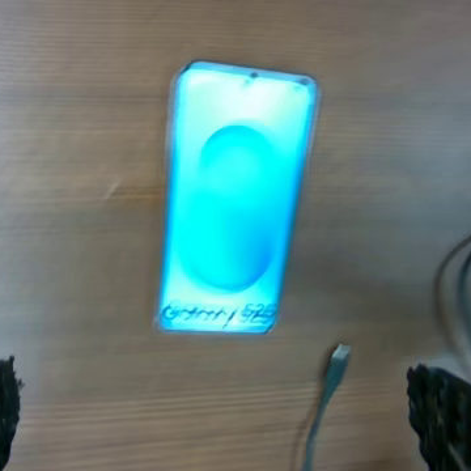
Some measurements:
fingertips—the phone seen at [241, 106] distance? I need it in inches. 6.1 inches
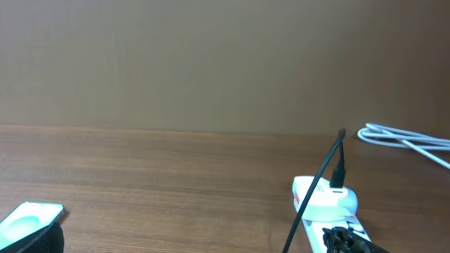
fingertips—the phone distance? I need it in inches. 14.0 inches
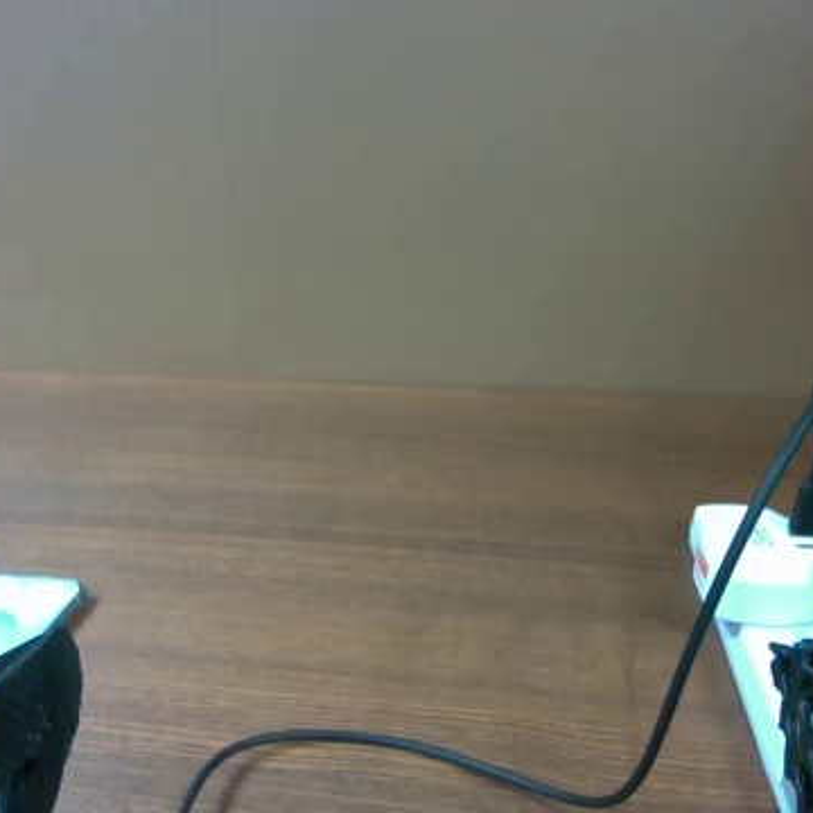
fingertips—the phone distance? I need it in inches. 14.0 inches
